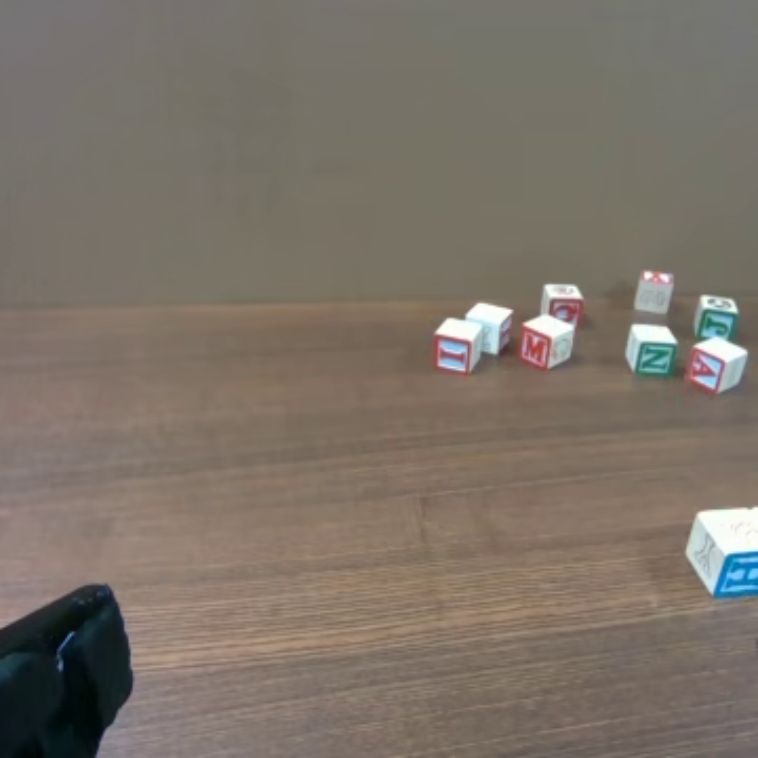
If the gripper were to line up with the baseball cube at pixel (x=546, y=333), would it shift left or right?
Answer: Confirmed: right.
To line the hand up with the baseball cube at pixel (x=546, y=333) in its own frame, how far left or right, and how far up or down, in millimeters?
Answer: Go 68 millimeters right and 127 millimeters down.
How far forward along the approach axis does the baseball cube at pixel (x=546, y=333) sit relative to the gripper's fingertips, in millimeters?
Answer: 417 millimeters forward.
